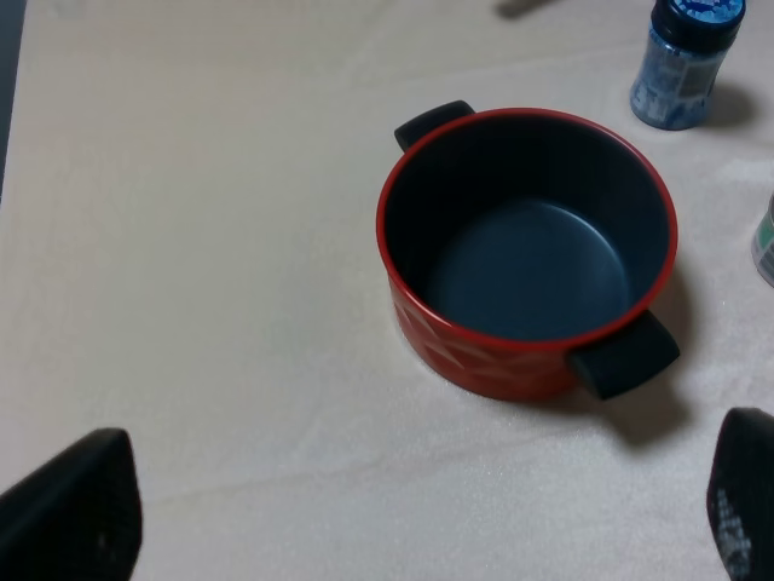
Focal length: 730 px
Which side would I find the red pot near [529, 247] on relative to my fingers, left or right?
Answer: That's right.
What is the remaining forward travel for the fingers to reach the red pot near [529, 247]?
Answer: Estimated 30.0 cm.
